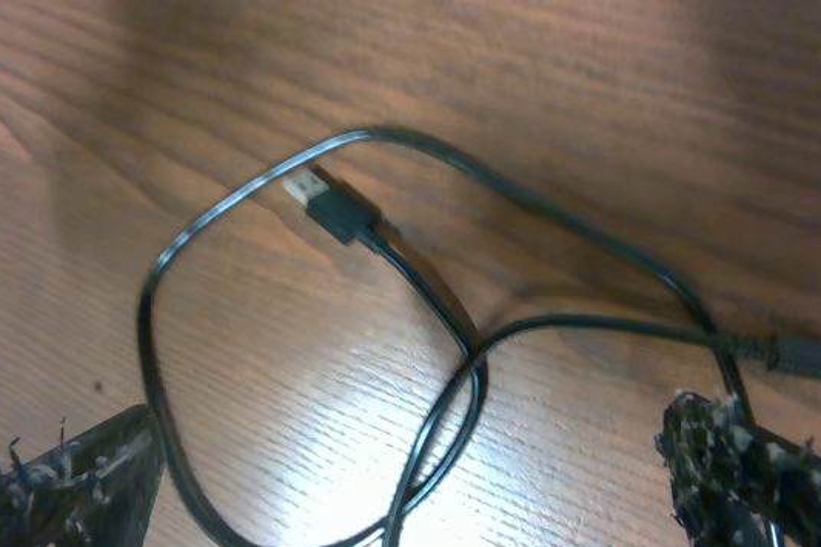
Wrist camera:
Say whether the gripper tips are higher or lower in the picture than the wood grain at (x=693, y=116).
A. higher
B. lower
B. lower
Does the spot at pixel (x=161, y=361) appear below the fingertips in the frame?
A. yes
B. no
B. no
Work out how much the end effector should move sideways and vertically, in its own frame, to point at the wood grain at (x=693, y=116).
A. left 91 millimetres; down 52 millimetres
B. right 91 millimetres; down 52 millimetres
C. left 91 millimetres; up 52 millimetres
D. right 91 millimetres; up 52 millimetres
D. right 91 millimetres; up 52 millimetres
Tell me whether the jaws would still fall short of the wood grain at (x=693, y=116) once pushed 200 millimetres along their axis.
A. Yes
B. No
B. No
